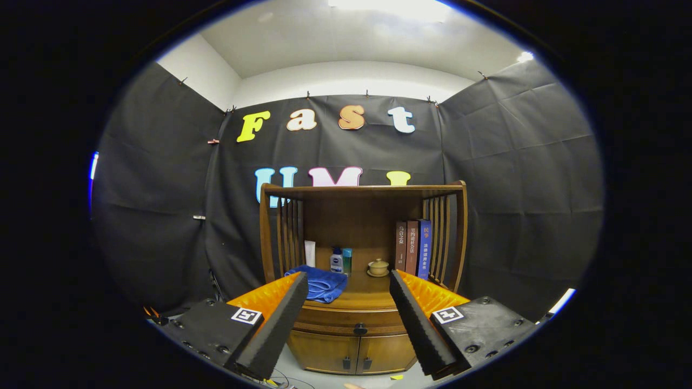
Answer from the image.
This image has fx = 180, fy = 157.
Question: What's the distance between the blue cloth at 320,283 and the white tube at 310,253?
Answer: approx. 23.3cm

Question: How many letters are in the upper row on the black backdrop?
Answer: Four letters

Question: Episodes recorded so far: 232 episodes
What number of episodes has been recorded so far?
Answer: 232 episodes

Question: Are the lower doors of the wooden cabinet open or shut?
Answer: Shut

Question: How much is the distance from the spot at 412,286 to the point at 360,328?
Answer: approx. 43.0cm

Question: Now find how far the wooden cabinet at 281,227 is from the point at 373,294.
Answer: approx. 39.4cm

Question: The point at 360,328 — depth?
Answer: approx. 37.2cm

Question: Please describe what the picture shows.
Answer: A two-jawed gripper faces a wooden cabinet holding books, bottles, a small lidded cup and a blue cloth, with colorful letters on the black-draped wall behind it.

